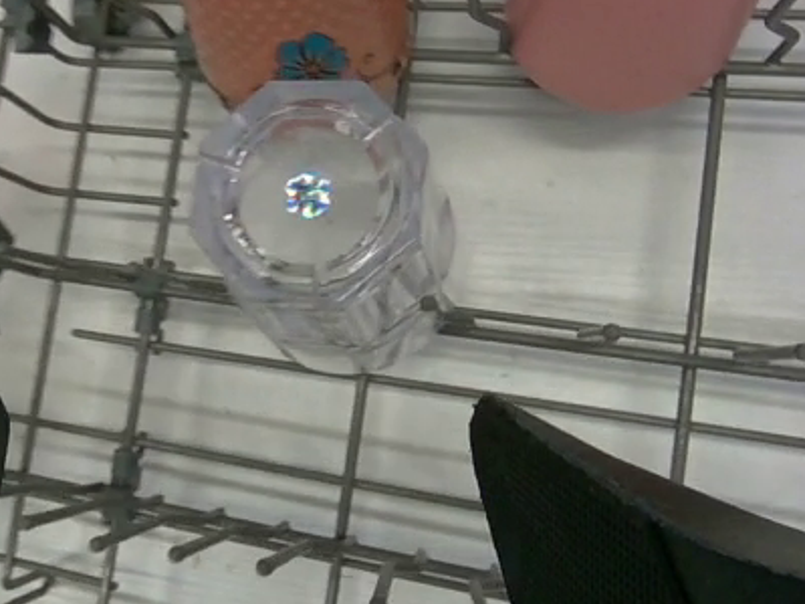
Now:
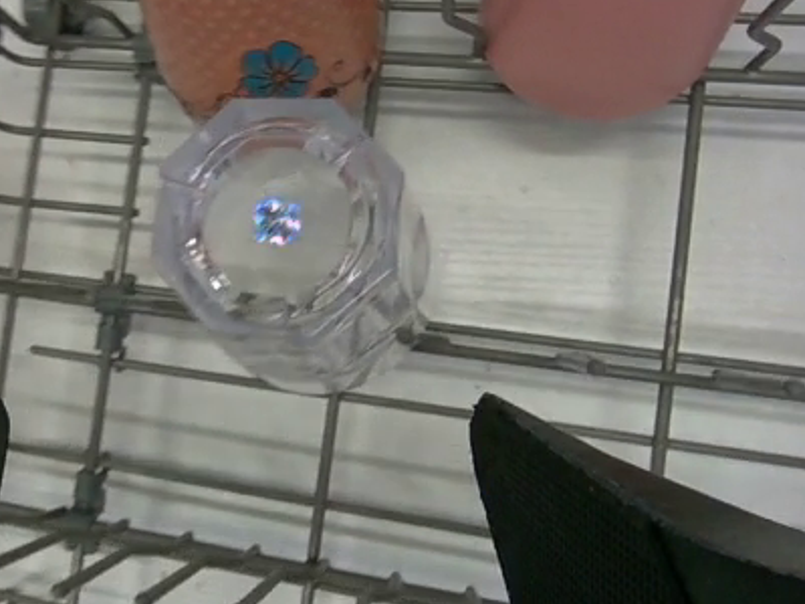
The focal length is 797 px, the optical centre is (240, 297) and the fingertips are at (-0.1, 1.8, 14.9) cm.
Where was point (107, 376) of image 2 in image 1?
[145, 359]
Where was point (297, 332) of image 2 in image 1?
[326, 297]
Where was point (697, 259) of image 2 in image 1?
[720, 250]
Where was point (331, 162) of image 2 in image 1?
[360, 140]
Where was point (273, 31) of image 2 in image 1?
[307, 23]
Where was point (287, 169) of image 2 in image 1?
[318, 147]
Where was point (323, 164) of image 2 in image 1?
[352, 142]
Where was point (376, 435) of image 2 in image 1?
[403, 420]
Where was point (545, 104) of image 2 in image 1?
[570, 97]
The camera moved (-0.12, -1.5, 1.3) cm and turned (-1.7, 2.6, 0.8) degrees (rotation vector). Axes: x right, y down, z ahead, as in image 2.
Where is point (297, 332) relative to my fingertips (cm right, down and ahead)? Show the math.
Match in image 1: (326, 297)
Lens distortion: small
With the camera's turn undone = (326, 297) rotated by (1.7, -2.6, -0.8) degrees = (289, 272)
Disparity in y = 272 - 332 = -60 px
Pixels from centre = 272 - 297 = -25 px
Depth = (focal length * move down - pixels from centre * move ahead) / disparity = (797 * (-1.5) - (-25) * 1.3) / (-60) = (-1195.5 - (-32.5)) / (-60) = -1163 / (-60) = 19.4 cm
Right of the camera = (x - centre x) * depth / focal length = (297 - 240) * 19.4 / 797 = 1.4 cm
Down from the camera = (y - centre y) * depth / focal length = (332 - 297) * 19.4 / 797 = 0.9 cm
Offset = (right, down, depth) - fingertips = (1.4, 0.9, 19.4) - (-0.1, 1.8, 14.9) = (1.5, -0.9, 4.5) cm
Between the fingers? no
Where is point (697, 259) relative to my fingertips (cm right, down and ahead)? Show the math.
Match in image 1: (720, 250)
Lens distortion: small
With the camera's turn undone = (720, 250) rotated by (1.7, -2.6, -0.8) degrees = (672, 221)
Disparity in y = 221 - 259 = -38 px
Pixels from centre = 221 - 297 = -76 px
Depth = (focal length * move down - pixels from centre * move ahead) / disparity = (797 * (-1.5) - (-76) * 1.3) / (-38) = (-1195.5 - (-98.8)) / (-38) = -1096.7 / (-38) = 28.9 cm
Right of the camera ~ 16.8 cm
Down from the camera ~ -1.4 cm
Offset = (right, down, depth) - fingertips = (16.8, -1.4, 28.9) - (-0.1, 1.8, 14.9) = (16.9, -3.2, 14.0) cm
Between the fingers? no
